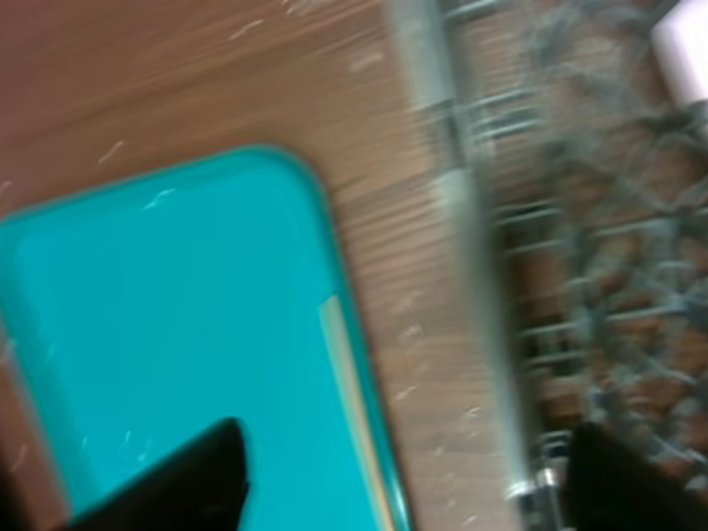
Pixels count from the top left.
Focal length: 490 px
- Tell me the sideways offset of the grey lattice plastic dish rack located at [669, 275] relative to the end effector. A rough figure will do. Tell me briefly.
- Approximately 154 millimeters right.
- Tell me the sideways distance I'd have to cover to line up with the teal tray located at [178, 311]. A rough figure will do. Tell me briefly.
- 181 millimeters left, more or less.
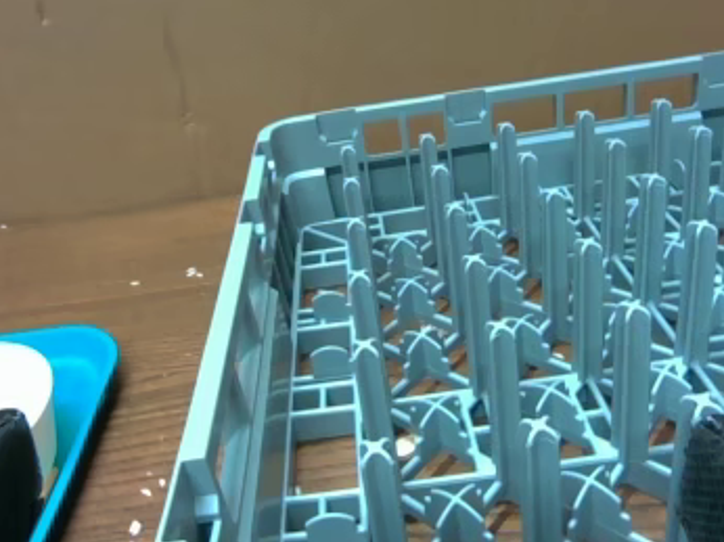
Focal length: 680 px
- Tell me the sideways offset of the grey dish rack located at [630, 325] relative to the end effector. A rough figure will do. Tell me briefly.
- Approximately 104 millimeters right.
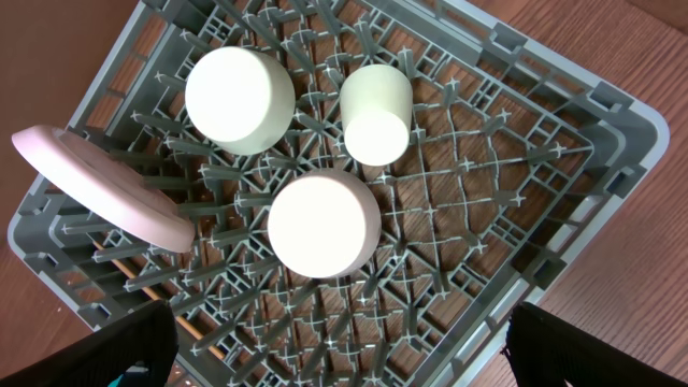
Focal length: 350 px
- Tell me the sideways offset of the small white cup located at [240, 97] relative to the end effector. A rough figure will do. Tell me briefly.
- Approximately 105 millimeters left.
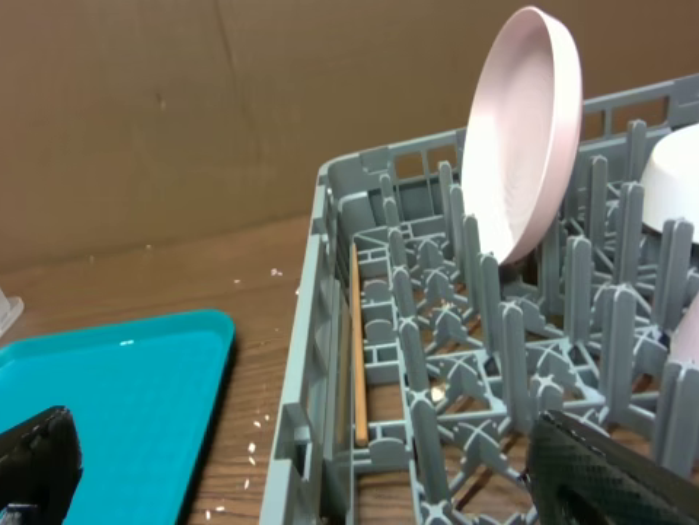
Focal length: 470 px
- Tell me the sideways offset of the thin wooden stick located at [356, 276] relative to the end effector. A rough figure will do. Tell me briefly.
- Approximately 47 millimeters right.
